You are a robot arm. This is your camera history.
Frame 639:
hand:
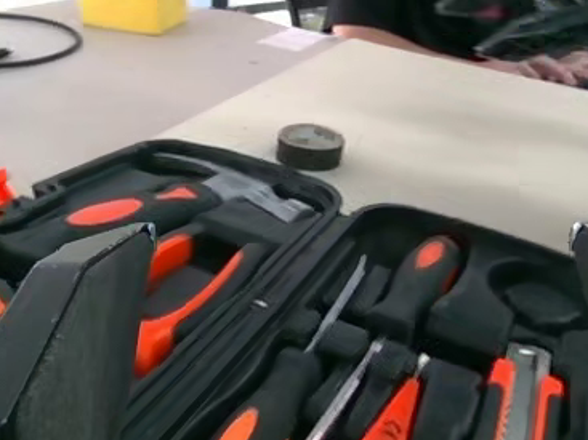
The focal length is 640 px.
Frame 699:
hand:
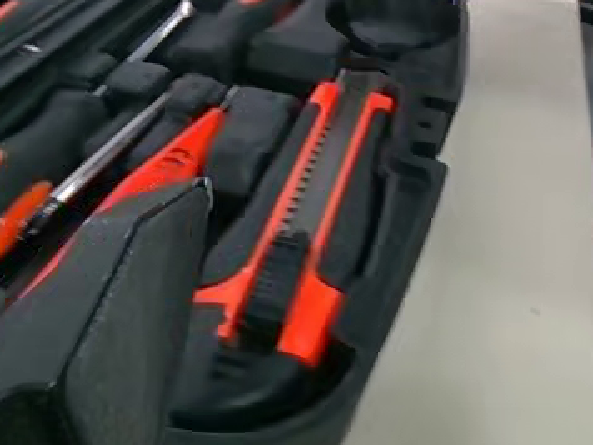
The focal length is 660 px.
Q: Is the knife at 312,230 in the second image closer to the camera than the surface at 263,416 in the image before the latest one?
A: Yes.
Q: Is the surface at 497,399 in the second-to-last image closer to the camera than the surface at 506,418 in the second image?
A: No.
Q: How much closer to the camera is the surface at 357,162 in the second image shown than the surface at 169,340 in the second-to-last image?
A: 0.037 meters.
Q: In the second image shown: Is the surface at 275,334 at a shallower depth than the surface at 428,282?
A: Yes.
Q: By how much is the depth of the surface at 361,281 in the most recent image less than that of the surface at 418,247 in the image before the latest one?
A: 0.159 meters.
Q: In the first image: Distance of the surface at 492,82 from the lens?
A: 0.781 meters.
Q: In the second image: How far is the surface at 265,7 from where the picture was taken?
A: 0.272 meters.
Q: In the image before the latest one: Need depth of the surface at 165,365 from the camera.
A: 0.223 meters.
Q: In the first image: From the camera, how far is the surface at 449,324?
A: 0.277 meters.
